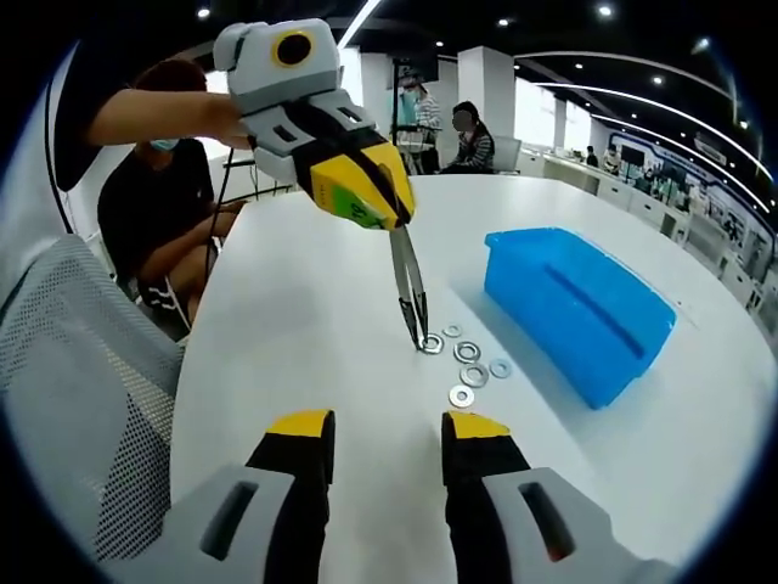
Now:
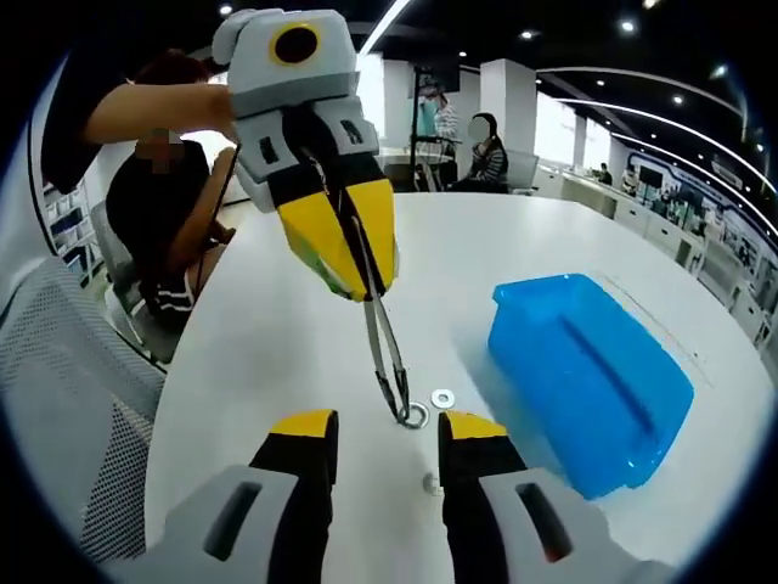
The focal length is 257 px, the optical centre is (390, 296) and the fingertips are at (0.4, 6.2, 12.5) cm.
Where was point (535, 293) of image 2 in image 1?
[523, 241]
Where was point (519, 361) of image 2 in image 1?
[515, 298]
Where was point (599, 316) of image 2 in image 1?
[583, 263]
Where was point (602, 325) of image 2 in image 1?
[585, 269]
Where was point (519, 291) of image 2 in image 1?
[509, 238]
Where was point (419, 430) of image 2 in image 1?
[437, 355]
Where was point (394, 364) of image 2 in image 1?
[414, 290]
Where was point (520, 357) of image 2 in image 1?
[516, 294]
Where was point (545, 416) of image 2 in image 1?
[542, 338]
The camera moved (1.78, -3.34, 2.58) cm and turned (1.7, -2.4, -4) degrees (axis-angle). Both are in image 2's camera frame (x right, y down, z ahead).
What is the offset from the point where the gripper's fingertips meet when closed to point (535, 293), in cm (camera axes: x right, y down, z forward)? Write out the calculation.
In image 1: (523, 241)
Lens distortion: too large to triangulate
Estimated depth ≈ 18.7 cm
Right of the camera ≈ 11.9 cm
Down from the camera ≈ -0.2 cm
Offset = (right, down, depth) - fingertips = (11.9, -0.2, 18.7) - (0.4, 6.2, 12.5) = (11.5, -6.4, 6.2) cm
Between the fingers? no
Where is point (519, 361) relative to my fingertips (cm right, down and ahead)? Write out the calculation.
In image 1: (515, 298)
Lens distortion: too large to triangulate
Estimated depth ≈ 15.7 cm
Right of the camera ≈ 8.9 cm
Down from the camera ≈ 4.5 cm
Offset = (right, down, depth) - fingertips = (8.9, 4.5, 15.7) - (0.4, 6.2, 12.5) = (8.5, -1.7, 3.2) cm
Between the fingers? no
